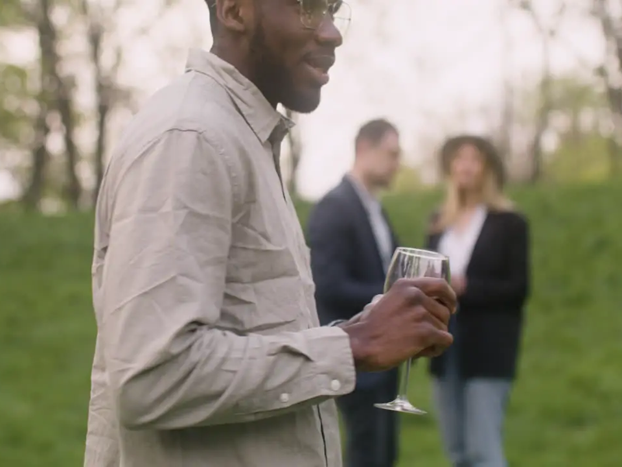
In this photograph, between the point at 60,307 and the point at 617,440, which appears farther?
the point at 60,307

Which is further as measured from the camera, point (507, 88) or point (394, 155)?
point (507, 88)

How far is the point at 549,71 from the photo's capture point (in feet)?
94.5

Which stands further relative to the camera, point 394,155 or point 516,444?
point 516,444

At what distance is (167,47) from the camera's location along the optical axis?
94.0 ft

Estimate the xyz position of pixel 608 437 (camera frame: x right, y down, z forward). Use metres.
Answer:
(2.43, 1.66, 8.12)

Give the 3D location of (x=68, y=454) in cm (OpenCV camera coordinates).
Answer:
(-194, 176, 782)

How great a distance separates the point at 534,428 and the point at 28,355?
5.32 meters

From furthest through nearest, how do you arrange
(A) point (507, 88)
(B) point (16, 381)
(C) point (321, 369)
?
(A) point (507, 88), (B) point (16, 381), (C) point (321, 369)

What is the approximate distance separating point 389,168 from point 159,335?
4203 millimetres

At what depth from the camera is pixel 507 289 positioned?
5618mm

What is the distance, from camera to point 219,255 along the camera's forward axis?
1.73 meters

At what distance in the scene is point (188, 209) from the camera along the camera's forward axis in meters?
1.68

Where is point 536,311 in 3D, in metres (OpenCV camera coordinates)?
(2.75, 0.95, 12.12)

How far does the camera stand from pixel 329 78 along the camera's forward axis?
2198 millimetres

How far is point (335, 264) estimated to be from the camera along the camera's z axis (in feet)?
17.2

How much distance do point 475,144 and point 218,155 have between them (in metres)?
4.35

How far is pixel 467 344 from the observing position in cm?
561

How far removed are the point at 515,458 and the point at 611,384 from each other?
2.15 meters

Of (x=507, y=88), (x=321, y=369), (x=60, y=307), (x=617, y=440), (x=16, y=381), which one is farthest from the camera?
(x=507, y=88)

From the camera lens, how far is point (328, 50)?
2.06 meters

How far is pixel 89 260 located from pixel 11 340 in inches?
129

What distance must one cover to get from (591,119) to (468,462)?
149ft
